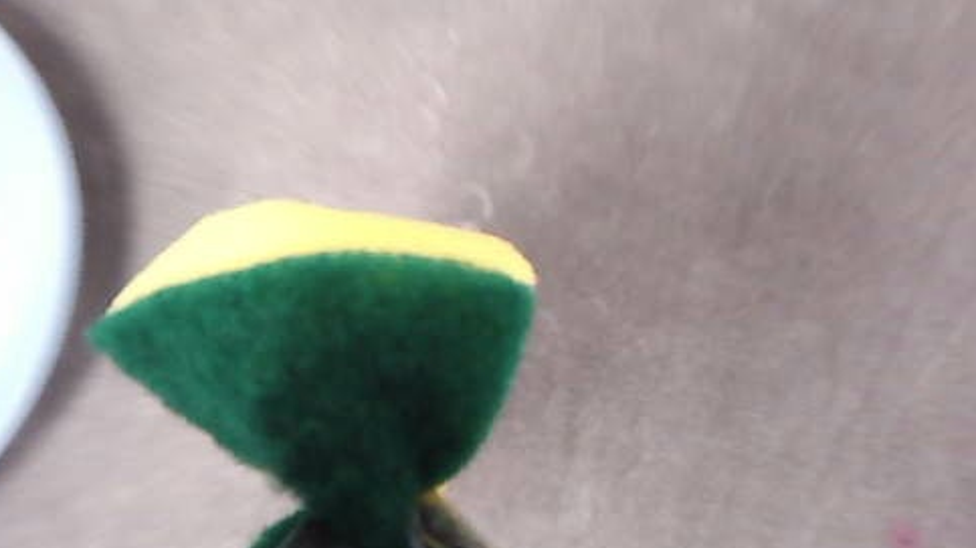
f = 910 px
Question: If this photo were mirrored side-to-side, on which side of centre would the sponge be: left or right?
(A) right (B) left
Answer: (A)

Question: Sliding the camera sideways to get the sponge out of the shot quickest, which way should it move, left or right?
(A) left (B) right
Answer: (B)

